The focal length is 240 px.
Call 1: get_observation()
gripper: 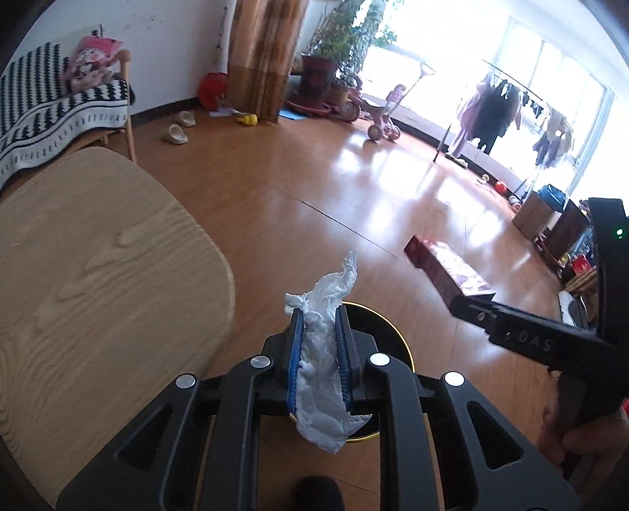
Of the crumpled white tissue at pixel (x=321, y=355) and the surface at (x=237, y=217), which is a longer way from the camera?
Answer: The surface at (x=237, y=217).
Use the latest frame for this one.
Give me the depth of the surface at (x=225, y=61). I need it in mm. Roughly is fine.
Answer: About 1600 mm.
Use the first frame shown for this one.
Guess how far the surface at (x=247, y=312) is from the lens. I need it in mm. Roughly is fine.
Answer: About 634 mm.
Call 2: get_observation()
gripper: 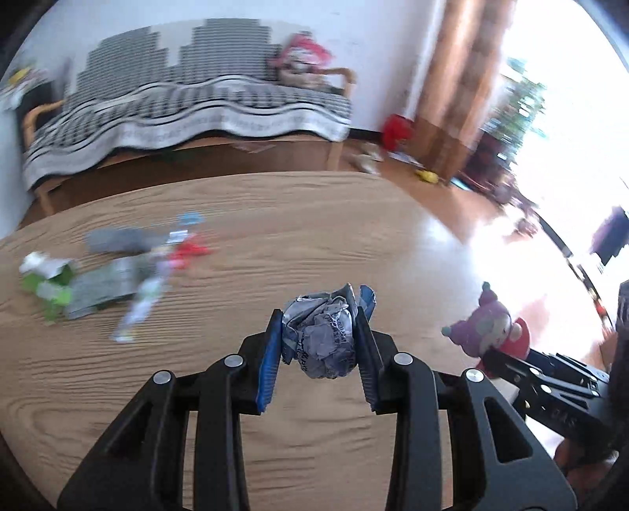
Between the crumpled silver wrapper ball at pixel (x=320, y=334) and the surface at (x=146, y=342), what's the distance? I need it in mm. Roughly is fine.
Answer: About 194 mm.
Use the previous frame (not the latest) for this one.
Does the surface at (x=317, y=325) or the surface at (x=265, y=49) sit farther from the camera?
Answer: The surface at (x=265, y=49).
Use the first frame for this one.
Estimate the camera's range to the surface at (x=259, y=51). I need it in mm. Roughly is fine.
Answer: About 1284 mm.
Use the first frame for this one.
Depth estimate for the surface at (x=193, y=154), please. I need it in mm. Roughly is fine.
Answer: About 1125 mm.
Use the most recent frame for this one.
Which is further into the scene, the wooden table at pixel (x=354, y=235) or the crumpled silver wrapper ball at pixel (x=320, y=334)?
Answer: The wooden table.
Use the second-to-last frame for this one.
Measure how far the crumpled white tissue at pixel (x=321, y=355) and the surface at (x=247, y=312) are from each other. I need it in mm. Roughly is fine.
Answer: About 564 mm.
